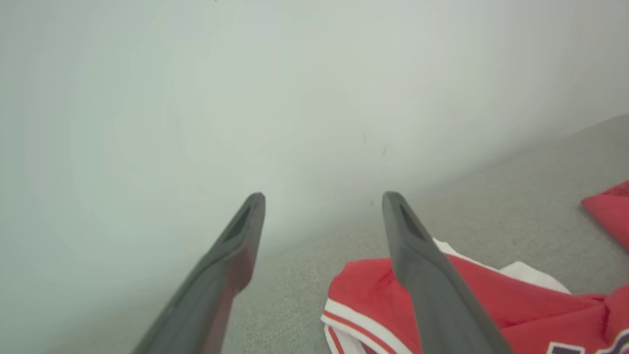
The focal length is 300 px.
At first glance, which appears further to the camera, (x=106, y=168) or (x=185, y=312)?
(x=106, y=168)

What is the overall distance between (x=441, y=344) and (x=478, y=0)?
0.479 meters

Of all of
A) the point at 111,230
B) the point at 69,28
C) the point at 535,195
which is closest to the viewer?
the point at 69,28

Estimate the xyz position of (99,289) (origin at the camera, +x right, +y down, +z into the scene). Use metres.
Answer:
(-0.302, 0.158, 0.397)

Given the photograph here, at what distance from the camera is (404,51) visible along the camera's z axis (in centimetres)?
39.5

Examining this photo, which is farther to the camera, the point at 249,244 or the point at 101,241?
the point at 101,241

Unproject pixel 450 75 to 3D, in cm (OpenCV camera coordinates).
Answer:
(20.3, -15.1, 43.4)

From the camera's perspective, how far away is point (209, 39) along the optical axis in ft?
1.043

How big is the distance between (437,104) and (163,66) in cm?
37.3

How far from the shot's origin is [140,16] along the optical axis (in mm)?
290

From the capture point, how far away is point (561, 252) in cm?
24.6

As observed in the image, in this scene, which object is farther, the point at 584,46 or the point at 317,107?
the point at 584,46

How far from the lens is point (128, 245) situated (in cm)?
38.4

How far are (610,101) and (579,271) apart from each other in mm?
593

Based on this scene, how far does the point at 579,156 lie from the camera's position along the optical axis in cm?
38.7

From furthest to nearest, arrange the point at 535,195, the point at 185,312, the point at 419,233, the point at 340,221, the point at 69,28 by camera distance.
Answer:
the point at 340,221
the point at 535,195
the point at 69,28
the point at 419,233
the point at 185,312

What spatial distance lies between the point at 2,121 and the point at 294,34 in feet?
1.040

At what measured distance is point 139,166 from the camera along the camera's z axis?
0.348 meters

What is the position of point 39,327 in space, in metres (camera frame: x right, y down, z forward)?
(-0.391, 0.213, 0.389)

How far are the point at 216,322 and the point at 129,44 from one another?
0.328m

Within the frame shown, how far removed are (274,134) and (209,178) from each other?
0.102 metres

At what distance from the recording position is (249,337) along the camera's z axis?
8.90 inches

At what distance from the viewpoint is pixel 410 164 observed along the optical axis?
48.2cm
